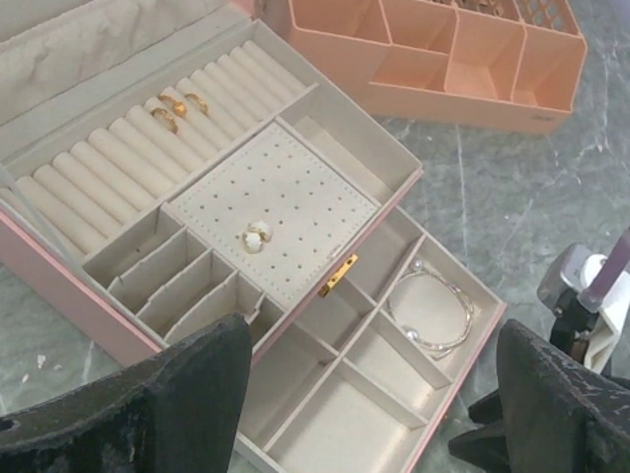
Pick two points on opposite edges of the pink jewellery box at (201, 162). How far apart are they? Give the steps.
True size ≈ 23.9 cm
Edge pixels: (34, 289), (319, 73)
Apparent size = √((319 - 34)² + (289 - 73)²) = 358 px
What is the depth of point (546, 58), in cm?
60.9
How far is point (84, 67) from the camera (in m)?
0.33
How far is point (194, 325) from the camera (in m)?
0.33
